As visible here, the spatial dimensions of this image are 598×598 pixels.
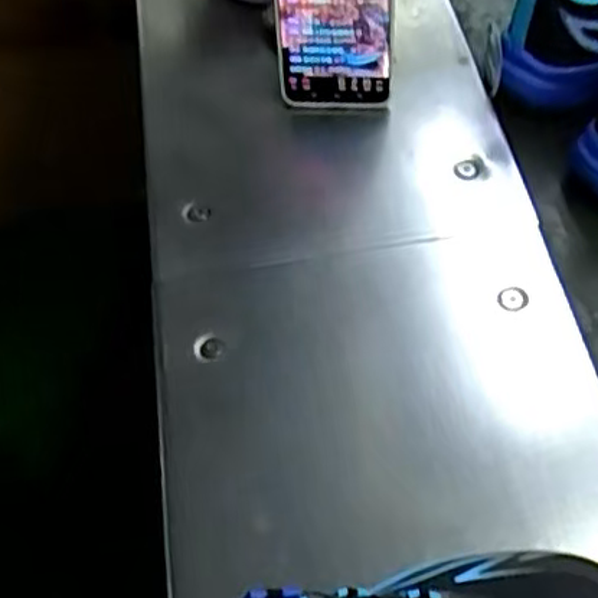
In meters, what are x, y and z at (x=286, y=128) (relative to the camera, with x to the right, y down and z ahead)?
(-0.008, -0.119, 0.615)

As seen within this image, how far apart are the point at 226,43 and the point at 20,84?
69.0 centimetres

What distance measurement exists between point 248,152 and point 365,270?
133 millimetres

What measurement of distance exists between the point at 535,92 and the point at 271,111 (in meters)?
0.187

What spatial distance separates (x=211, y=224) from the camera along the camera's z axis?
55.5 cm

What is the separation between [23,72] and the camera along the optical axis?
4.084ft

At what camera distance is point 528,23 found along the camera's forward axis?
0.583 metres

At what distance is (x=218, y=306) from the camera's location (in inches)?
20.43

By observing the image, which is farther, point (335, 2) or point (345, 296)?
point (335, 2)

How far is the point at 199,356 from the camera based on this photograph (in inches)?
19.44

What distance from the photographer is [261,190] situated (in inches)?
22.77

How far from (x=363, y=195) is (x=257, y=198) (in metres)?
0.070

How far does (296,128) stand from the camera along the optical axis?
2.016 ft

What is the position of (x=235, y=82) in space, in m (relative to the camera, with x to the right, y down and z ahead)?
(-0.043, -0.153, 0.631)

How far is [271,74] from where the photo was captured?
63.0 cm

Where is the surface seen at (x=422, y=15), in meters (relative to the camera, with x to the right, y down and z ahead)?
(0.097, -0.218, 0.670)

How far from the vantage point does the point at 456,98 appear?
2.004ft

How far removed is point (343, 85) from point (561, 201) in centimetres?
17.0

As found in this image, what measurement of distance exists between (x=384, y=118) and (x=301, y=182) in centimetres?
8.1

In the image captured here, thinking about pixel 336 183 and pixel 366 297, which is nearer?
pixel 366 297
